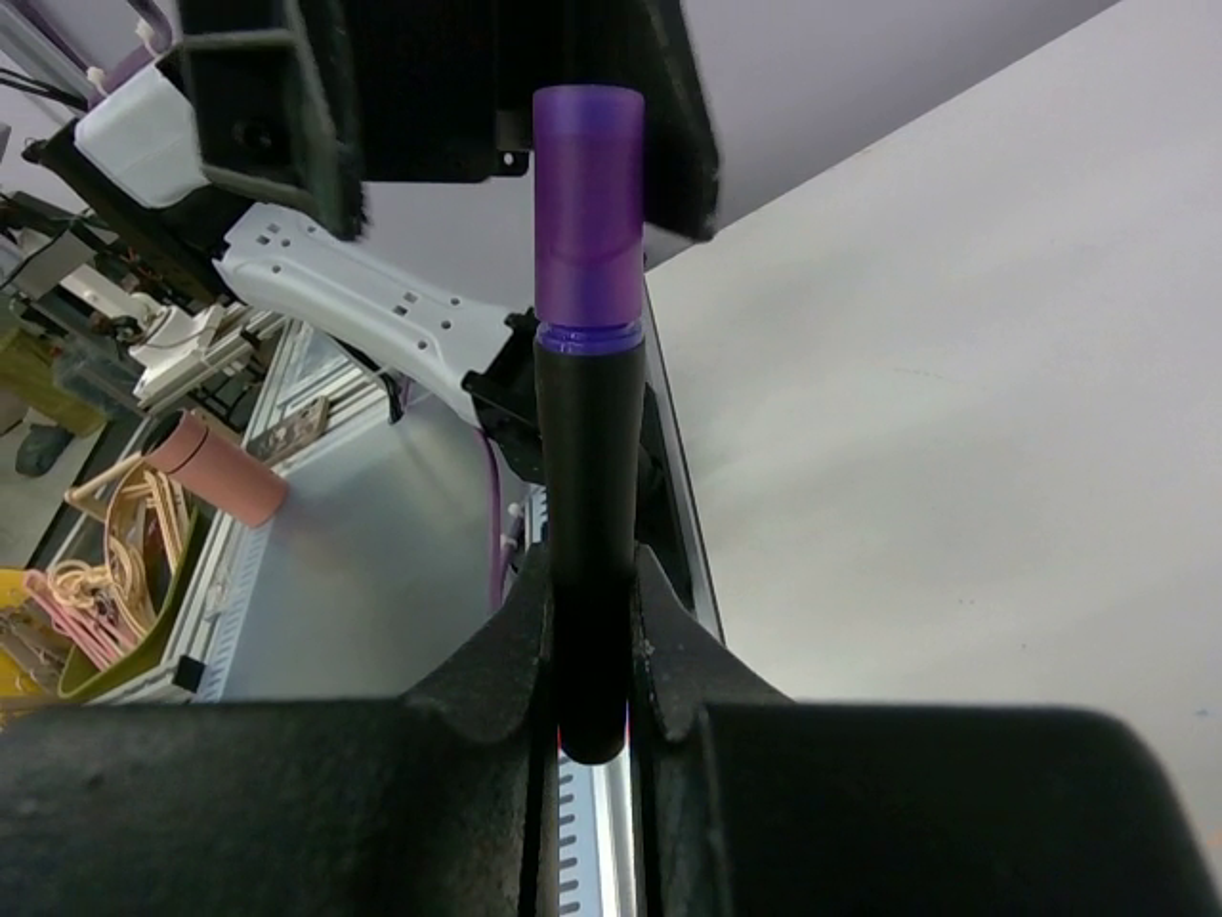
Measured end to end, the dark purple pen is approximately 10 cm.
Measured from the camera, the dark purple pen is 9 cm away.
